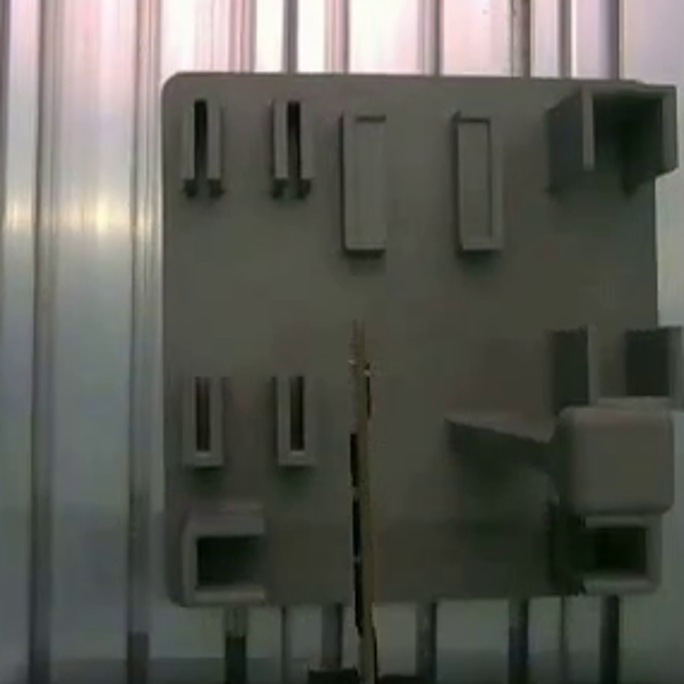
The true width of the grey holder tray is 201 mm.
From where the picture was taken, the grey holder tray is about 387 mm away.
